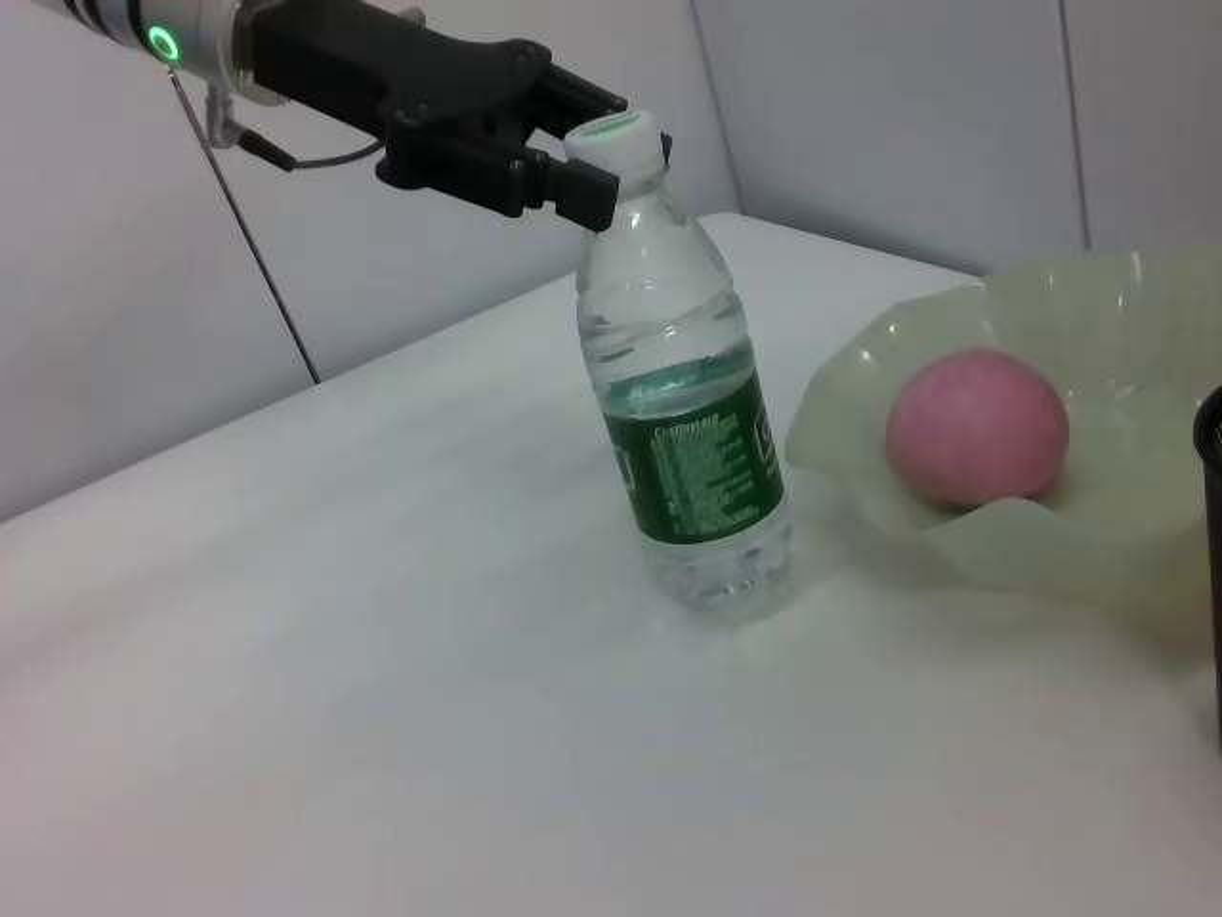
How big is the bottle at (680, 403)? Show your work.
Physical span: about 18.7 cm
Edge pixels: (609, 115), (734, 618)
Span in the image = sqrt((734 - 609)^2 + (618 - 115)^2) = 518 px
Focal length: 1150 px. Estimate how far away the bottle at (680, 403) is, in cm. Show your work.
Distance from the camera = focal length * physical span / span in the image = 1150 * 18.7 / 518 = 41.5 cm
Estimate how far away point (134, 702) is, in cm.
52.8
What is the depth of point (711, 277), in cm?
39.3
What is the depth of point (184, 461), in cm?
76.8
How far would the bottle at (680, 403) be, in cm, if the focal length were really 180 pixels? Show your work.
Distance from the camera = focal length * physical span / span in the image = 180 * 18.7 / 518 = 6.5 cm
